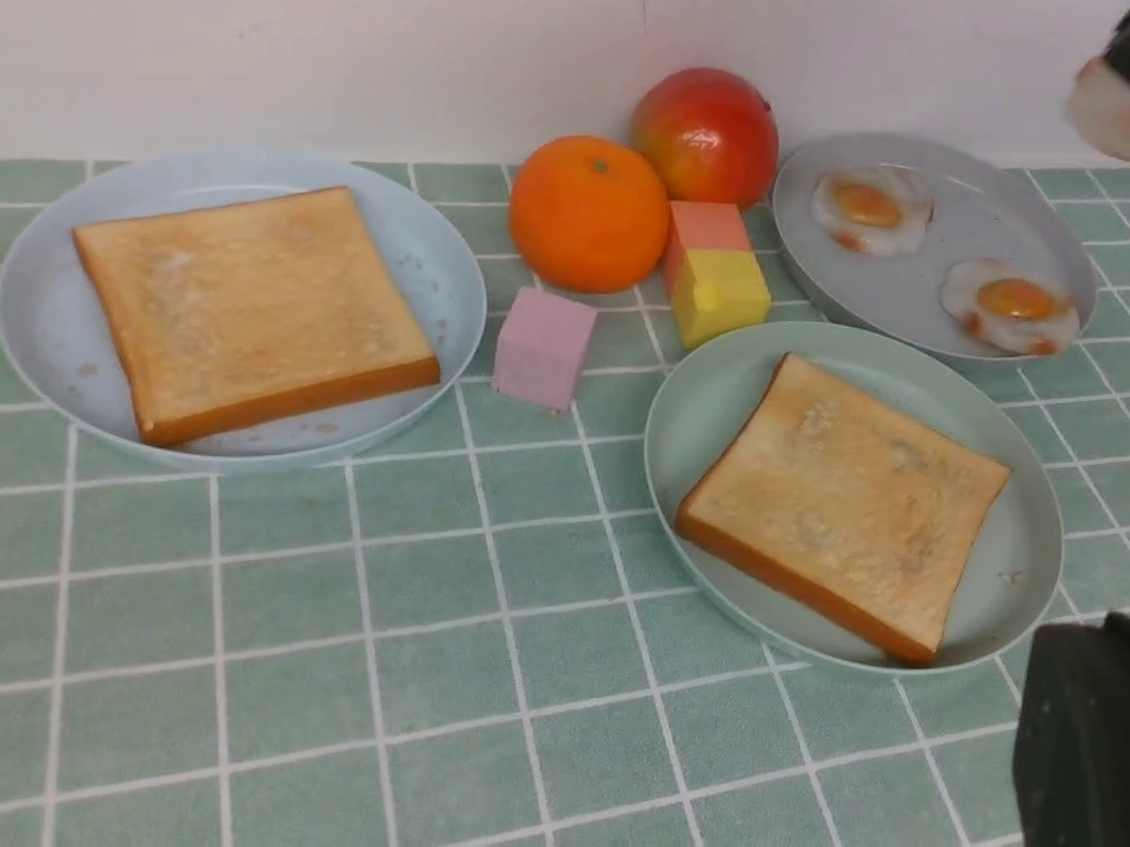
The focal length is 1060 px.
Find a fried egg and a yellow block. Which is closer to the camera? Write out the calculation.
Fried egg: at (1008, 304), depth ~ 56.9 cm
Yellow block: at (720, 298), depth ~ 48.7 cm
Comparison: 48.7 < 56.9
Closer: yellow block
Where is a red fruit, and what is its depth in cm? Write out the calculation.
Position in the image: (705, 137)
Edges: (630, 126), (778, 142)
Span in pixels = sqrt((778 - 630)**2 + (142 - 126)**2) = 149 px
True span ~ 7.6 cm
Distance = focal length * true span / span in pixels = 1060 * 7.6 / 149 = 54.1 cm
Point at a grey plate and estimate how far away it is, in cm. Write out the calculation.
Position in the image: (710, 392)
Edges: (656, 395), (1047, 605)
Span in pixels = sqrt((1047 - 656)**2 + (605 - 395)**2) = 444 px
True span ~ 18.8 cm
Distance = focal length * true span / span in pixels = 1060 * 18.8 / 444 = 44.9 cm
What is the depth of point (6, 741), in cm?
32.5
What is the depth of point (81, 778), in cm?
32.3
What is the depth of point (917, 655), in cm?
40.2
